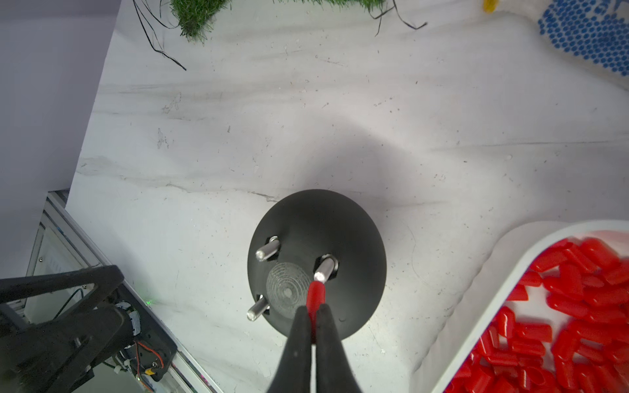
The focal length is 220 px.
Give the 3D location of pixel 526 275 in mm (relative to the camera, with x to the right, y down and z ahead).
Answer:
(184, 67, 188)

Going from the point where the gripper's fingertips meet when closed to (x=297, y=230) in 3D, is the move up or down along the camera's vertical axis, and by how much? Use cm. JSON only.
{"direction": "up", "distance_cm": 2.6}

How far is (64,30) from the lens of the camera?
13.95 inches

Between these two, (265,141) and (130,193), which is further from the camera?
(130,193)

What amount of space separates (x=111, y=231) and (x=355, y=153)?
439 millimetres

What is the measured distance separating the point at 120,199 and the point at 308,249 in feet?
1.32

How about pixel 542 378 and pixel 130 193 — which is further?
pixel 130 193

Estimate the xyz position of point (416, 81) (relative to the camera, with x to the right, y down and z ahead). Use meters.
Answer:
(0.105, -0.102, 0.218)

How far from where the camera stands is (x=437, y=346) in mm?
204

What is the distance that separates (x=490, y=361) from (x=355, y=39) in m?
0.32

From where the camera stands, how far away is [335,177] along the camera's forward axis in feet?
0.82

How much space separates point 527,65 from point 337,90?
6.57 inches

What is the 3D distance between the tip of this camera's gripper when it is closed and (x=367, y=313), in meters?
0.08

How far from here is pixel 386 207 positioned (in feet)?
0.77

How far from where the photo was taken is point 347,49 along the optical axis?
0.24 metres

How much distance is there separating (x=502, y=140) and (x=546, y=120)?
33mm

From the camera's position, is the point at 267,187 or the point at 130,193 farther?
the point at 130,193

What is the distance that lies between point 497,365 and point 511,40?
0.27m

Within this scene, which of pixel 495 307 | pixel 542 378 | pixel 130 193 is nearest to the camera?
pixel 495 307

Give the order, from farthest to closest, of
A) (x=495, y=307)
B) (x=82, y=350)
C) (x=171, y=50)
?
1. (x=171, y=50)
2. (x=495, y=307)
3. (x=82, y=350)

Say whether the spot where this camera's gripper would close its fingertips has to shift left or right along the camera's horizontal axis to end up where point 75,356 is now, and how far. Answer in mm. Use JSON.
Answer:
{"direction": "left", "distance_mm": 138}

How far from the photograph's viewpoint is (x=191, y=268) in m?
0.33

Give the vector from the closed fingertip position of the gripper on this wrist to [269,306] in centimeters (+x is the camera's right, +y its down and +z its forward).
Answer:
(-2.9, 2.4, 5.8)

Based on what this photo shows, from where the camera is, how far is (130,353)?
15.04 inches

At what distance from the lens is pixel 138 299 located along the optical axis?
14.69 inches

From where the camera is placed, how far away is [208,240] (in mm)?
316

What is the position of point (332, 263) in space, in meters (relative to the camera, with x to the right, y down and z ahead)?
(0.014, 0.042, 0.139)
